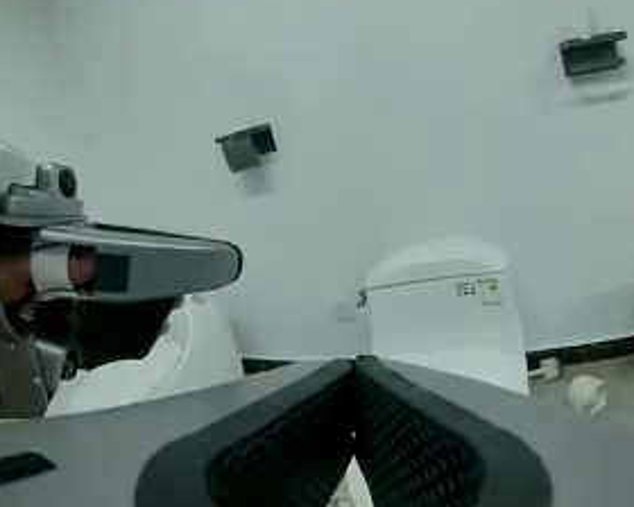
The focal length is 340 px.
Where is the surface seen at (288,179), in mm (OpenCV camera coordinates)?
(-102, -254, 1174)

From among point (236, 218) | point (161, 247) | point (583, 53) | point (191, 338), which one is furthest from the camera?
point (236, 218)

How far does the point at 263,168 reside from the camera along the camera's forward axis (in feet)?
3.914

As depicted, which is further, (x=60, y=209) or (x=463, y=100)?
(x=463, y=100)

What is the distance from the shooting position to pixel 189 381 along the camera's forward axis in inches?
43.83

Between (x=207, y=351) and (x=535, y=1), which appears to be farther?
(x=207, y=351)

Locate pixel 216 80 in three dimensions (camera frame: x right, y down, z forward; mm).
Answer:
(-377, -610, 1116)

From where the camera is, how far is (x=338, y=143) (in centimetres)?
104.8

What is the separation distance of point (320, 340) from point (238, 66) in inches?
43.76

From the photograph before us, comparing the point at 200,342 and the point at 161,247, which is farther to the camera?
the point at 200,342

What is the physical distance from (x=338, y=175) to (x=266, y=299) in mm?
649

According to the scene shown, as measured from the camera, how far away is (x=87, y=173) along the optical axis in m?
1.631

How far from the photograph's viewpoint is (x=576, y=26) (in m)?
0.632

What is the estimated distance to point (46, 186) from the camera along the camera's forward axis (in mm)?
175

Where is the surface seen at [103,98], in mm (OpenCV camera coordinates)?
(-1020, -683, 1377)

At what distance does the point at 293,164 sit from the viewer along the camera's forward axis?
1.140 metres

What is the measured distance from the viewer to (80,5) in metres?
1.220

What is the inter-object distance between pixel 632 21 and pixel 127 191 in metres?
2.041

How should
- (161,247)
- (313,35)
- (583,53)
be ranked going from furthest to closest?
(313,35) → (583,53) → (161,247)

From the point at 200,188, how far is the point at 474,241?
3.449 feet

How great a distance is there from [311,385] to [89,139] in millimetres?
1925

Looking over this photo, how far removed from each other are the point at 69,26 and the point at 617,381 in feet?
9.060

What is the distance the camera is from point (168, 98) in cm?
122.8
